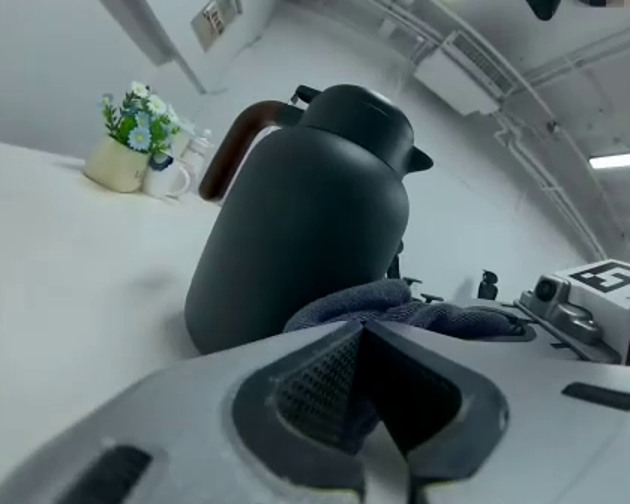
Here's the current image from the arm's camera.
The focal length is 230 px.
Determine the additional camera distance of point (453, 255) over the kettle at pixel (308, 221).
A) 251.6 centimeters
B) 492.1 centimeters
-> A
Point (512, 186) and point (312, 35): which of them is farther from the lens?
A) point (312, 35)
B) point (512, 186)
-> B
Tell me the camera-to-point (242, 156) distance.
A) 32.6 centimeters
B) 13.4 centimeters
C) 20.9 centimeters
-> C
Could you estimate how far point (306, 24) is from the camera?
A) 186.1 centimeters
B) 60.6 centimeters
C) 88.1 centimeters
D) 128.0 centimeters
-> A
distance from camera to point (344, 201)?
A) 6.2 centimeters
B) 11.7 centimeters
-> B
